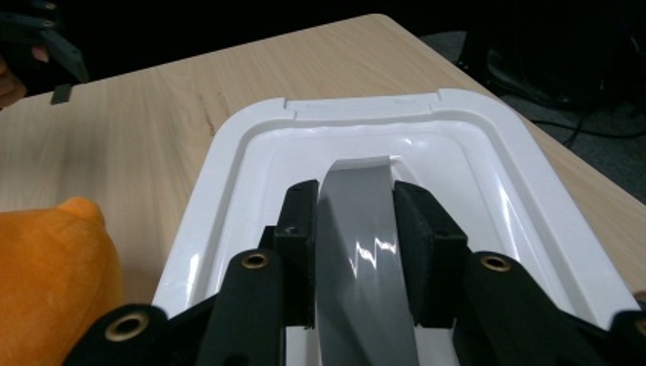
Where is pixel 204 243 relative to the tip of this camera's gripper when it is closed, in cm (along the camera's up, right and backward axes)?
(-1.4, -5.3, -1.1)

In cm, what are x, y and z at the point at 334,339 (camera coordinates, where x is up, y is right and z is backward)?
(-3.5, 0.3, -7.5)

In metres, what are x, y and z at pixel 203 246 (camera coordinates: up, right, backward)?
(-0.023, -0.044, -0.122)

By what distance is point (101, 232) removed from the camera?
229 millimetres

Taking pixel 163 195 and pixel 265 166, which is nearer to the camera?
pixel 265 166

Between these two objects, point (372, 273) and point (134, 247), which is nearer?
point (372, 273)

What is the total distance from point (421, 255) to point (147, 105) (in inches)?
17.82

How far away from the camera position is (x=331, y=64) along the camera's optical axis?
47.6 cm

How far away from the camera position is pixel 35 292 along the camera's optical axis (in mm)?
176

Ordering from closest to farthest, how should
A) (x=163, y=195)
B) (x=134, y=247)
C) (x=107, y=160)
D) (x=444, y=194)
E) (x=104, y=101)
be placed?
(x=444, y=194) → (x=134, y=247) → (x=163, y=195) → (x=107, y=160) → (x=104, y=101)

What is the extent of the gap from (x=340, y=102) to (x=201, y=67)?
14.58 inches

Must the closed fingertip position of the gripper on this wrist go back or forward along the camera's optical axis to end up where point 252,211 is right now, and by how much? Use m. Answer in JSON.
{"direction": "forward", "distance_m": 0.036}

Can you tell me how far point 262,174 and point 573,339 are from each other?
0.456 feet

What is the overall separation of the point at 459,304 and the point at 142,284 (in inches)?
10.69

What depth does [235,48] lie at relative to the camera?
0.522 metres

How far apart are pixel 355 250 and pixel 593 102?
175.2 centimetres

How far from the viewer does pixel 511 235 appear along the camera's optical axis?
0.133 m

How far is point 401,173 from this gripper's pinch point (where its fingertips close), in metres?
0.062

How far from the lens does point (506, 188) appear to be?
15.2cm

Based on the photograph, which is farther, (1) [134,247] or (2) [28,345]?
(1) [134,247]

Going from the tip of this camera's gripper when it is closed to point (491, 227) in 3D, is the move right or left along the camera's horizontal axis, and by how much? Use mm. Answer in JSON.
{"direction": "right", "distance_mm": 62}

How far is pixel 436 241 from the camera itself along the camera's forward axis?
70 mm

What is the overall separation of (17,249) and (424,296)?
22.7cm

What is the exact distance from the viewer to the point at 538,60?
1383 mm

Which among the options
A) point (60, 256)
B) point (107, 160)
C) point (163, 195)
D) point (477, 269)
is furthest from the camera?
point (107, 160)

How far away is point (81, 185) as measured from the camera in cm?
34.6

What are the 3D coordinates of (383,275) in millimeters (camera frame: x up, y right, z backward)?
(-22, 15, -79)
